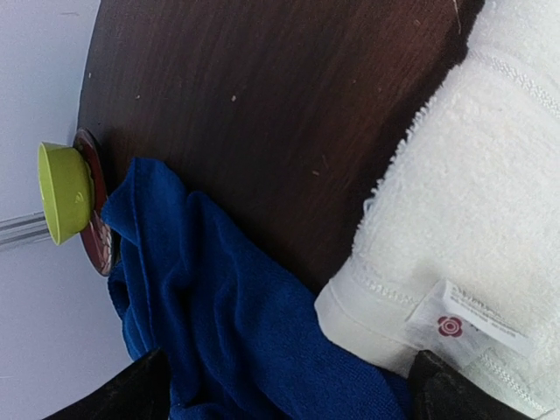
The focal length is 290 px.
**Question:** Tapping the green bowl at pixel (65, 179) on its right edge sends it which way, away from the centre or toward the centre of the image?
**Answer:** away from the centre

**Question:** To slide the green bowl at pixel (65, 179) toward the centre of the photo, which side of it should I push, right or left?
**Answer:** left

